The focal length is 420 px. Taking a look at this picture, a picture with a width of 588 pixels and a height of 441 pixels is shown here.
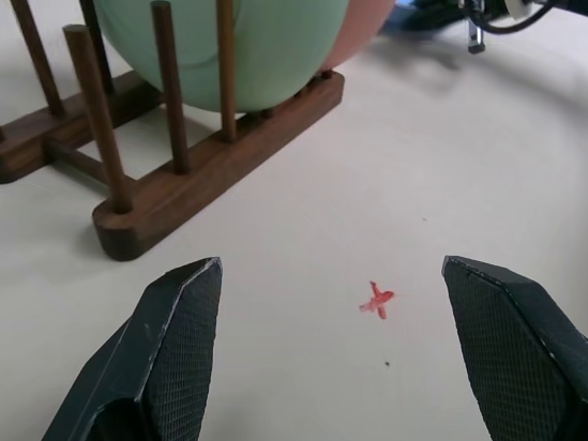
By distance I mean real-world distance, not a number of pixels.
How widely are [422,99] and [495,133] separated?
0.065 meters

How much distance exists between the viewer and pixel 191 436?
0.075m

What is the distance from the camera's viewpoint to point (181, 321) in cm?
7.5

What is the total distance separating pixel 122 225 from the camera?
0.191 meters

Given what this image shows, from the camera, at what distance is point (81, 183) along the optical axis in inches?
9.37

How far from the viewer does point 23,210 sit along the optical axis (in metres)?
0.219

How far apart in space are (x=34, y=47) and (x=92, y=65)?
10.7cm

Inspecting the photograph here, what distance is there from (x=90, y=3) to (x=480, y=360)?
0.897ft

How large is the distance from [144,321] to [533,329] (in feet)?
0.210

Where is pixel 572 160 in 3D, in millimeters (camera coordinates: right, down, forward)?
(197, -43, 297)

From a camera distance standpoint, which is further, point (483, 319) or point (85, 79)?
point (85, 79)

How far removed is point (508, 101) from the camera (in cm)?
35.7

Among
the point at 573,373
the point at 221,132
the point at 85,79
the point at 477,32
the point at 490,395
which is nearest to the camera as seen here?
the point at 573,373

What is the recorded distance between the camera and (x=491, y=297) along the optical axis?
0.263 ft

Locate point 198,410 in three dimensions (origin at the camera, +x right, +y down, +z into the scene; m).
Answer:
(-0.019, 0.037, 0.082)

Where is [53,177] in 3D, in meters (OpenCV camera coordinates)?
(-0.137, -0.025, 0.241)

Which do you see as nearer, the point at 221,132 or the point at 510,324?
the point at 510,324

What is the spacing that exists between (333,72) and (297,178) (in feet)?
0.362

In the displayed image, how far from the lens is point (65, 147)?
9.44 inches

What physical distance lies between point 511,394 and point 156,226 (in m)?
0.169

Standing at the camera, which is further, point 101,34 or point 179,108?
point 101,34

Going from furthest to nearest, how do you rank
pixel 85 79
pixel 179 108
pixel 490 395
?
1. pixel 179 108
2. pixel 85 79
3. pixel 490 395

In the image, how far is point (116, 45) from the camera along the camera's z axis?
262mm
